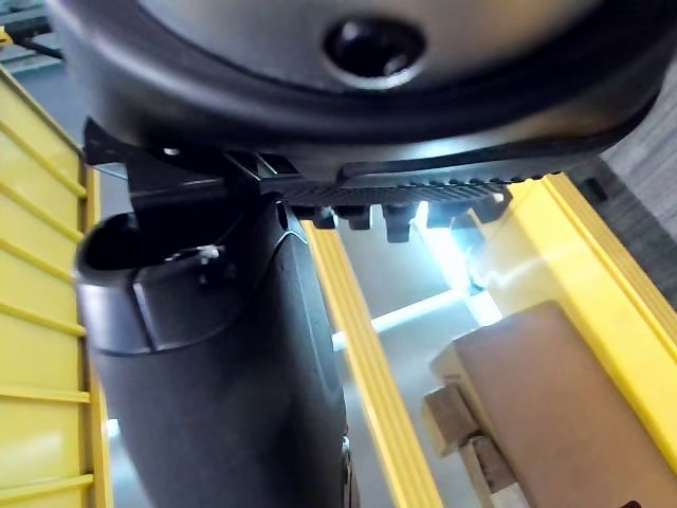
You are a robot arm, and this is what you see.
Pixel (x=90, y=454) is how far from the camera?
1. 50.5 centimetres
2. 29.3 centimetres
1.
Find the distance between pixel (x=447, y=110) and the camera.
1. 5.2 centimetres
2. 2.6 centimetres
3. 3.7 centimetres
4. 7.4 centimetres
1.
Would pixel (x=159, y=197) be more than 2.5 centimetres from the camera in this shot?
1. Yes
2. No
1.
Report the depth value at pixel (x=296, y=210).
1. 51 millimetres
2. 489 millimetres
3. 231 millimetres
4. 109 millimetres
4.
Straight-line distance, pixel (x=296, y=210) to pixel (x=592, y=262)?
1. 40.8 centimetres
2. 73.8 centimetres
2.
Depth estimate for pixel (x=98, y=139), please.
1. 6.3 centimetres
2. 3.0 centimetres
1.
